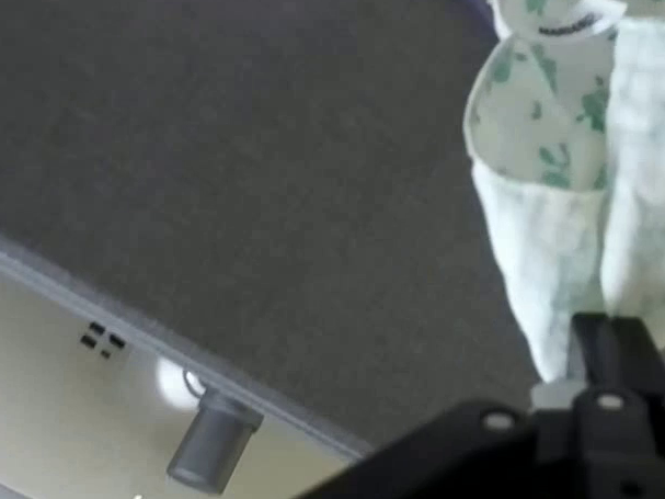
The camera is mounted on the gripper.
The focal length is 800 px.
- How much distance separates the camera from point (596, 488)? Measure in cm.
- 9.3 cm.
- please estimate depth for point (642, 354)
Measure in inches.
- 5.5 in.
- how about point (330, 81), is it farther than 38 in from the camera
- No.
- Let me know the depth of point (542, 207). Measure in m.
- 0.173 m.
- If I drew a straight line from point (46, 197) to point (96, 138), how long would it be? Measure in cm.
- 4.6 cm.
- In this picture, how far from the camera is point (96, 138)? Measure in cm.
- 49.4 cm.
